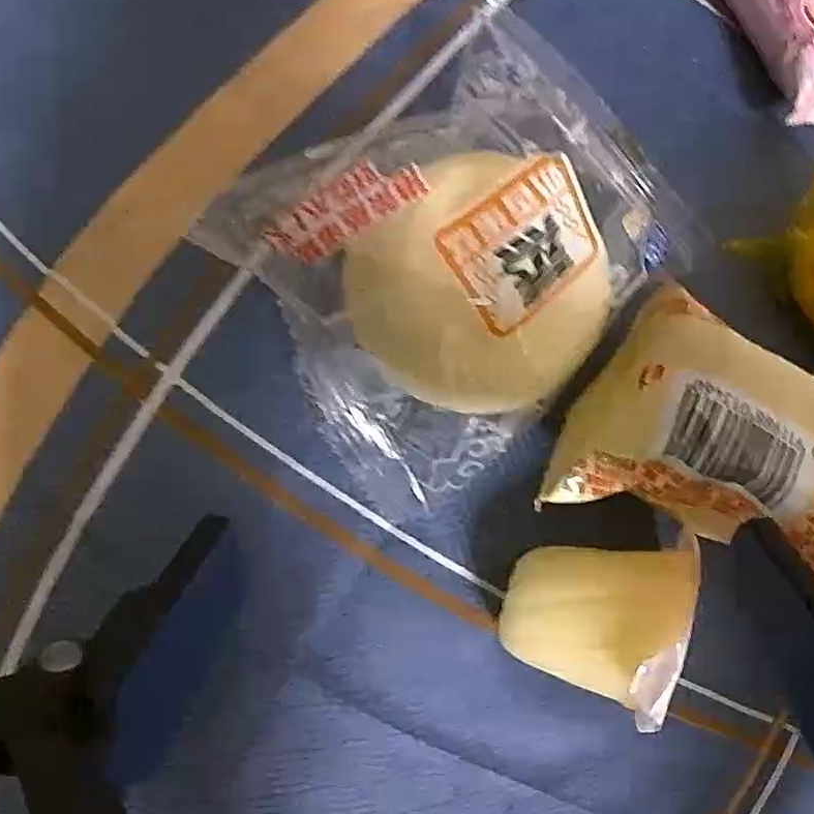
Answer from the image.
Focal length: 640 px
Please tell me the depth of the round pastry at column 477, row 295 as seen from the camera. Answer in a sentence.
I'd say 0.117 m.

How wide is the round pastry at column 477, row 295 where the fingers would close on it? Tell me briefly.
Approximately 0.052 m.

